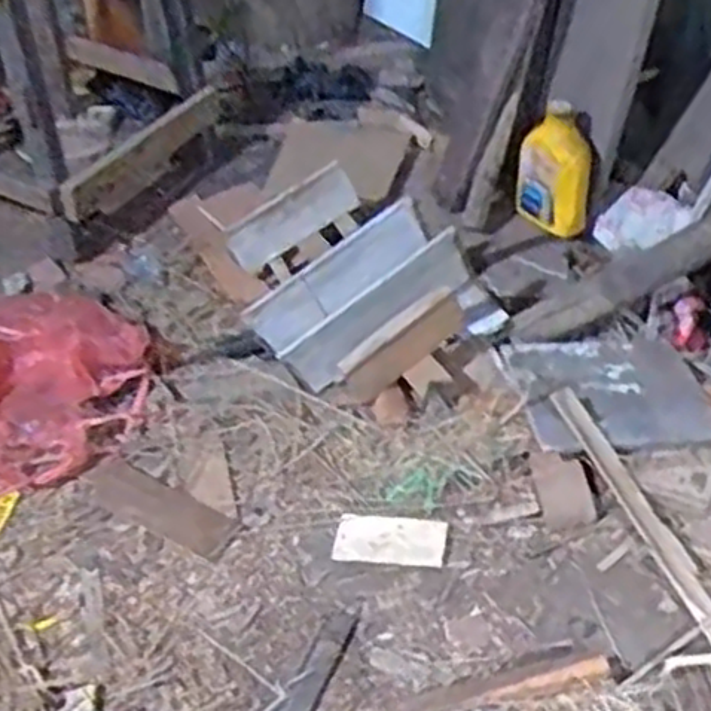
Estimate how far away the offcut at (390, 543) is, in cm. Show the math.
Endpoints: (335, 536), (447, 544)
Real span: about 12.6 cm
Span in pixels = sqrt((447 - 335)^2 + (544 - 536)^2) = 112 px
Focal length: about 960 px
Distance from the camera = focal length * real span / span in pixels = 960 * 12.6 / 112 = 108.0 cm
